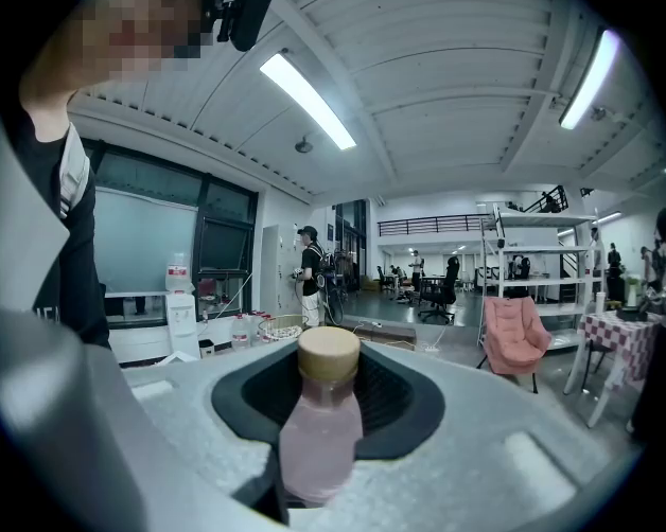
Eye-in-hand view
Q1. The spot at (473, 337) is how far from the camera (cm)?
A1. It's about 186.7 cm away.

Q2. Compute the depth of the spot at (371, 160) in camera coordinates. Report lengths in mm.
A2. 2139 mm.

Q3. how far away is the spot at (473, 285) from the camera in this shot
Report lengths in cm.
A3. Depth: 484.1 cm.

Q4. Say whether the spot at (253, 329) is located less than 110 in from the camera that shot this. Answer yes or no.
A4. Yes.

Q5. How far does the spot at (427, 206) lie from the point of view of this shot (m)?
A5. It's about 4.429 m away.

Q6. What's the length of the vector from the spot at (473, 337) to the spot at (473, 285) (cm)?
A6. About 431.4 cm apart.

